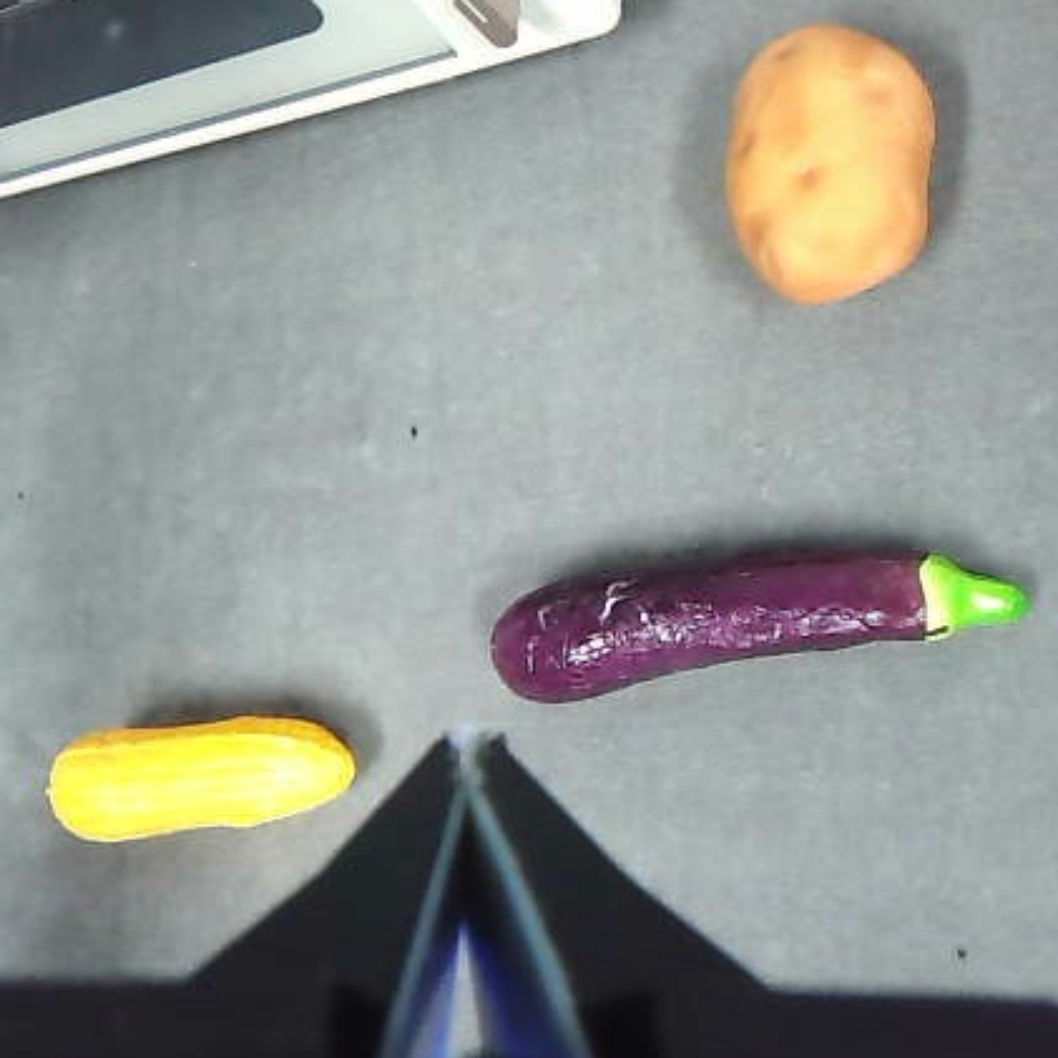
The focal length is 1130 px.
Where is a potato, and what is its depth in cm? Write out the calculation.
Location: (835, 126)
Edge pixels: (830, 26), (830, 300)
Apparent size = 300 - 26 = 274 px
Physical size ≈ 8.8 cm
Depth = focal length · physical size / apparent size = 1130 · 8.8 / 274 = 36.3 cm
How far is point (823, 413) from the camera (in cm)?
39.5
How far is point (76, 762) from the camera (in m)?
0.456
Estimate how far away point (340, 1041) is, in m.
0.059
